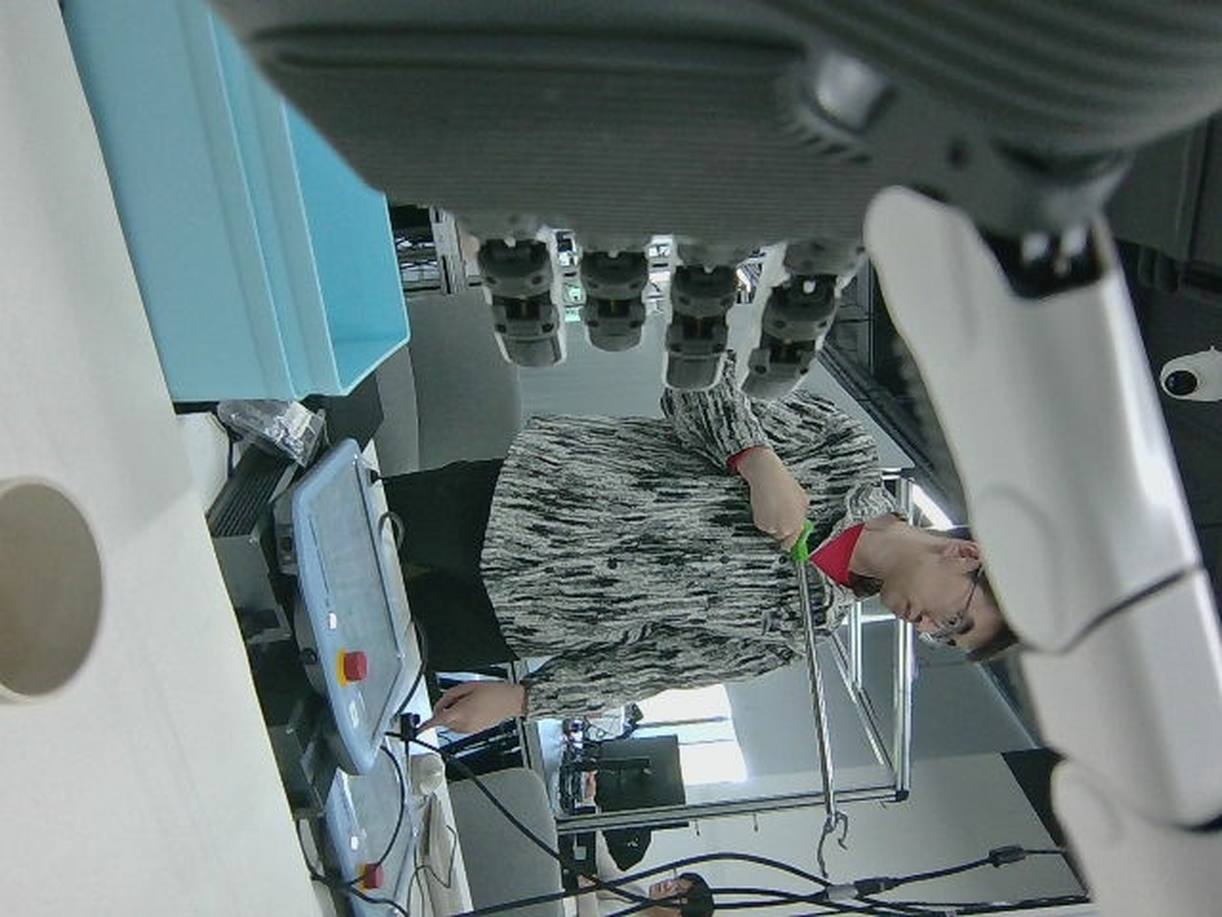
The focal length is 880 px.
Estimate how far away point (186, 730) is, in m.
0.591
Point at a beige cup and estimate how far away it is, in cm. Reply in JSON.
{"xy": [48, 549], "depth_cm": 34.2}
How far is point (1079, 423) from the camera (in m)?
0.074
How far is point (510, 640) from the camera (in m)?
1.538
